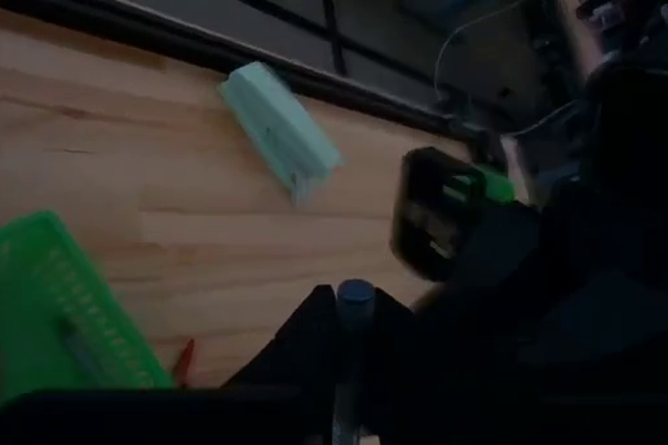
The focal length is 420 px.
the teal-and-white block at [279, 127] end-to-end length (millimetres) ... 114
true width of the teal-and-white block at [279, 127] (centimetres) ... 6
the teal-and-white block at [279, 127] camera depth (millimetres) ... 349
